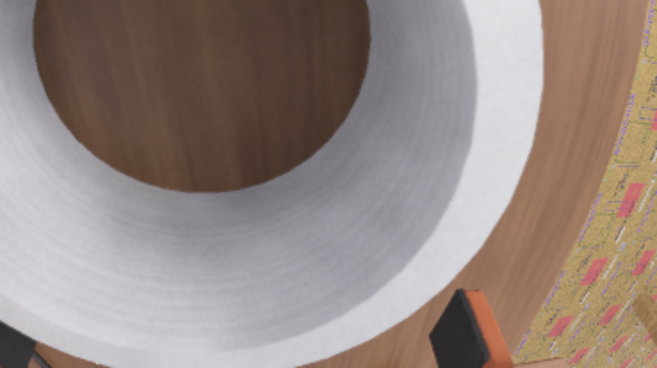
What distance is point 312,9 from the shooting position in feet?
0.259

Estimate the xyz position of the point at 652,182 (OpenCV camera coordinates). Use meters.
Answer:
(1.379, -0.053, 1.335)

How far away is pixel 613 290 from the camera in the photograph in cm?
171.7

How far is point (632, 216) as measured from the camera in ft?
4.674

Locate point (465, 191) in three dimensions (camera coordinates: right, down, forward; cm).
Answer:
(1.7, 0.1, 4.8)

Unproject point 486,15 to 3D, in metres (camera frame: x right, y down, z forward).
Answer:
(0.016, -0.017, 0.036)

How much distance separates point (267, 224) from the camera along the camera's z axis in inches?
3.39

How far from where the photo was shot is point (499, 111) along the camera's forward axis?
43 mm

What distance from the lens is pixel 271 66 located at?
0.084 metres

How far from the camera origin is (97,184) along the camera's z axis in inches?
3.27

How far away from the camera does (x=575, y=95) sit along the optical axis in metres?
0.098

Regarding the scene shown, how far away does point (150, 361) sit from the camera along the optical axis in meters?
0.061
